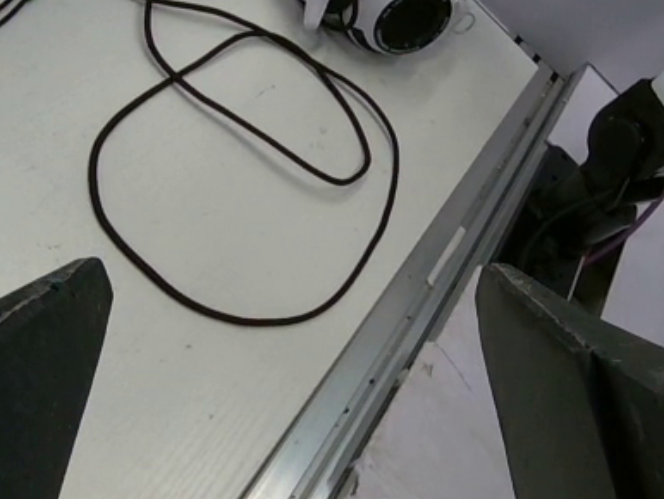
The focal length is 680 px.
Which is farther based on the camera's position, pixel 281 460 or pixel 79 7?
pixel 79 7

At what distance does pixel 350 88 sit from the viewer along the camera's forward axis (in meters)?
0.532

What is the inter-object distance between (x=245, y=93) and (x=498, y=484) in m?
0.306

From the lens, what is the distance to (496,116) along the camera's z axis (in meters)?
0.632

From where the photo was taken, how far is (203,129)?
432mm

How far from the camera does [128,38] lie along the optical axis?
0.431m

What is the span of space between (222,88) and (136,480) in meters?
0.260

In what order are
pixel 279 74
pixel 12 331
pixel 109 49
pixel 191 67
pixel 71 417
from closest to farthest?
1. pixel 12 331
2. pixel 71 417
3. pixel 109 49
4. pixel 191 67
5. pixel 279 74

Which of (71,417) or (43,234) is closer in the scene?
(71,417)

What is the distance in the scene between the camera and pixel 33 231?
34.1cm

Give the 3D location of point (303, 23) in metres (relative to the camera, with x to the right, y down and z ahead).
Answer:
(-0.023, -0.184, 0.538)

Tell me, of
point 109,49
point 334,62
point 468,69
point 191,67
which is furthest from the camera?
point 468,69

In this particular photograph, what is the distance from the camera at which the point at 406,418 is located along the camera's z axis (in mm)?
415

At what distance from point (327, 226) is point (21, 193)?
0.633 feet

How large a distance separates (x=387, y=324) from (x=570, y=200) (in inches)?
8.10

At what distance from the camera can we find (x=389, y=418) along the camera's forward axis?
40.9 centimetres

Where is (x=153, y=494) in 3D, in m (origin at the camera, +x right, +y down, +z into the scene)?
(-0.083, 0.114, 0.320)

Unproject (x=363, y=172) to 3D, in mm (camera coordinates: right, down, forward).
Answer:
(23, -56, 491)

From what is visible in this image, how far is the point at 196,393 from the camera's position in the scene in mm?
353

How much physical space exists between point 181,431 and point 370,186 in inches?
9.05

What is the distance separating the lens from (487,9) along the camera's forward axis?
0.774 metres

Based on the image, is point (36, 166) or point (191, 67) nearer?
point (36, 166)
